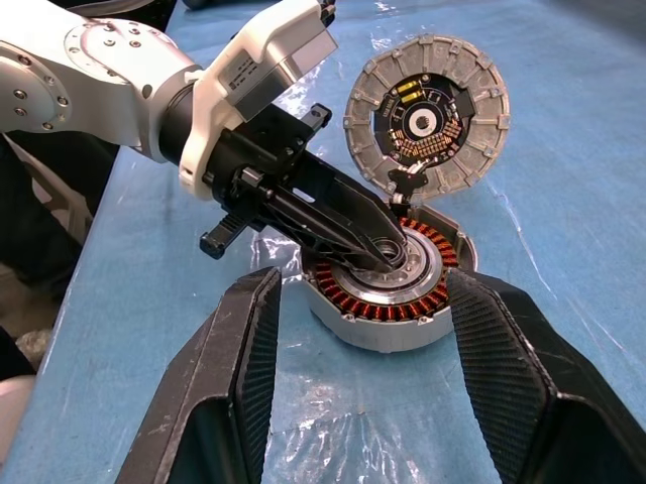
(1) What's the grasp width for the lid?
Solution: 89mm
